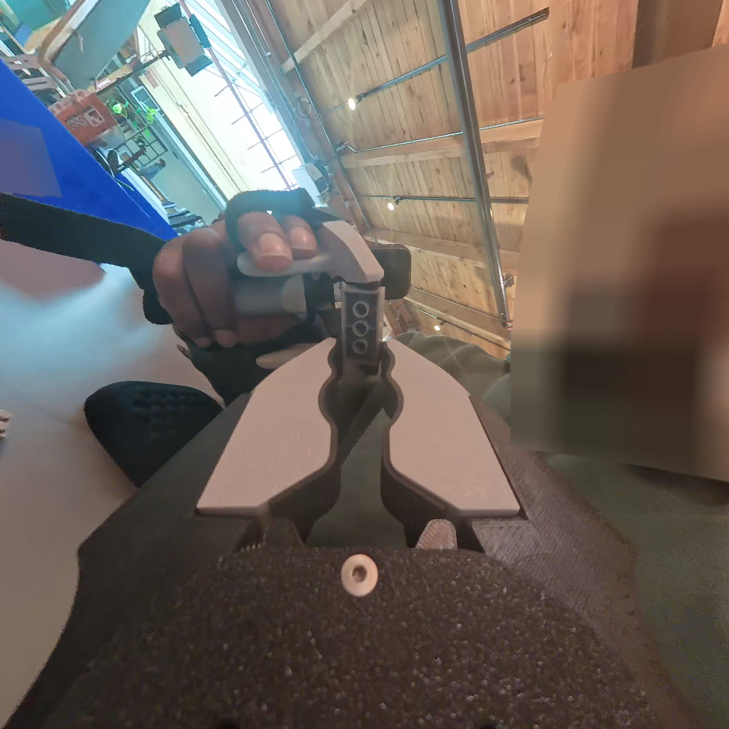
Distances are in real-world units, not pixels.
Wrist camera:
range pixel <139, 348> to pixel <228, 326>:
9.3 in.
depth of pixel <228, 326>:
7.5 in.
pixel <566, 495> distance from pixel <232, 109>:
256.0 in.
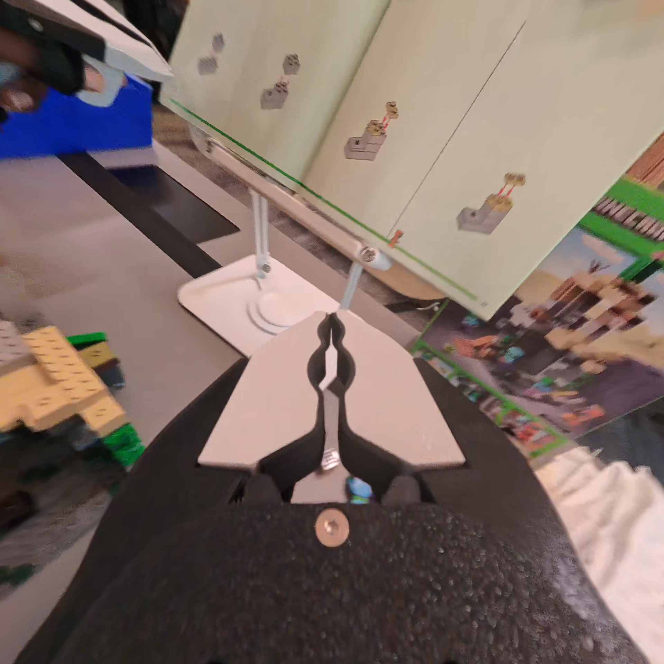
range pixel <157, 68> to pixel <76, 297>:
9.6 in.
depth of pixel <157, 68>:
9.0 in.
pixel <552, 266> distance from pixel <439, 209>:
5.1 in.
